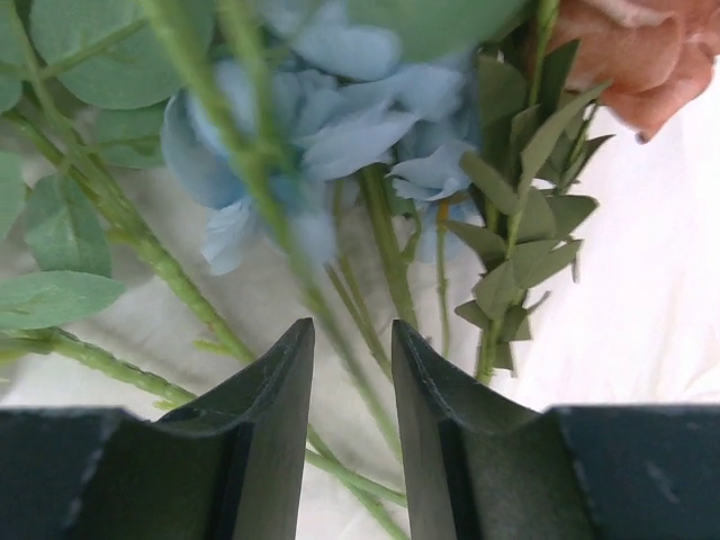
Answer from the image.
Question: From this camera angle, which side of the rust-brown rose seen at column 656, row 47 should you search to find the light blue bloom seen at column 339, row 129: right or left?
Answer: left

Question: Does dragging the rust-brown rose seen at column 656, row 47 rightward take it away from the middle of the image?
Answer: yes

Question: Using the usual image convention with the origin at the top-left corner, which has a greater row index: the light blue bloom seen at column 339, row 129 or the rust-brown rose seen at column 656, row 47?
Answer: the light blue bloom

